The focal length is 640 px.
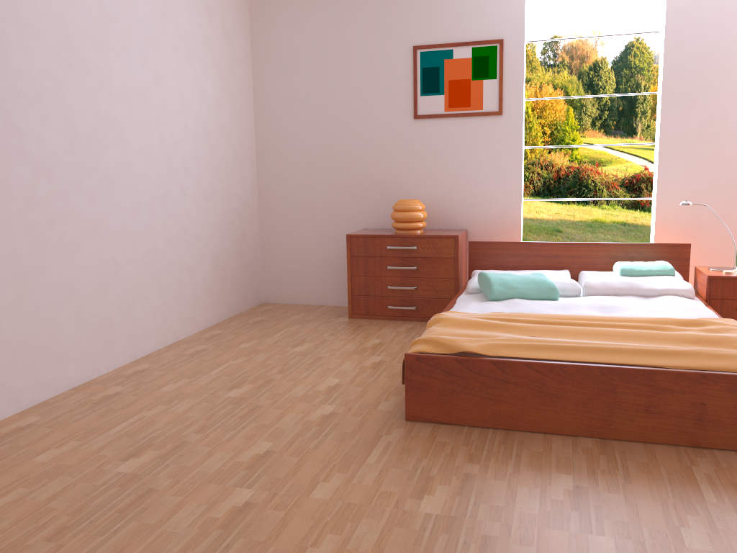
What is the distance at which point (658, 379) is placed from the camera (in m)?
2.41

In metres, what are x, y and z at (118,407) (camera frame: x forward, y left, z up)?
(2.96, 1.16, -0.61)

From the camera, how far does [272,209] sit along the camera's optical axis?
17.0ft

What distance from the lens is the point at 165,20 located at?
155 inches

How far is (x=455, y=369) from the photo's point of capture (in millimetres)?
2634

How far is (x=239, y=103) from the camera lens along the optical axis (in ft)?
15.9

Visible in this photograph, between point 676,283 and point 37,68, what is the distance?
139 inches

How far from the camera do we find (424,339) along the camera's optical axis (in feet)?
9.17

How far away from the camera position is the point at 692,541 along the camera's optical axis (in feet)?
5.94

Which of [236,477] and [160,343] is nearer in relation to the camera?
[236,477]

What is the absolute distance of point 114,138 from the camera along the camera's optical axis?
3.51 m

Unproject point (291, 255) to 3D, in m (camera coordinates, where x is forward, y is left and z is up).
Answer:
(5.19, 0.63, 0.17)

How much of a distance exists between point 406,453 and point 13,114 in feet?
7.43

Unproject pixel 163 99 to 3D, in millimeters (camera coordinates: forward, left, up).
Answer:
(3919, 1262, 1085)

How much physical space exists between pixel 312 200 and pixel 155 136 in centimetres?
149

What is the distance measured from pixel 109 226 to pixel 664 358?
2.82m

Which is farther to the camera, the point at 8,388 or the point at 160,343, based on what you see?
the point at 160,343

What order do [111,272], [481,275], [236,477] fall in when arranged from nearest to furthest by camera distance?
1. [236,477]
2. [111,272]
3. [481,275]

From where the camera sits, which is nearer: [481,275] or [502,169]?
[481,275]

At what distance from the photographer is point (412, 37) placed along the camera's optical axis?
464cm

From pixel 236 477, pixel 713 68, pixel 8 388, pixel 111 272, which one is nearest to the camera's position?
pixel 236 477

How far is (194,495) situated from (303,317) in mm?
2646

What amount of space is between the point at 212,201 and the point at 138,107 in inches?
37.8
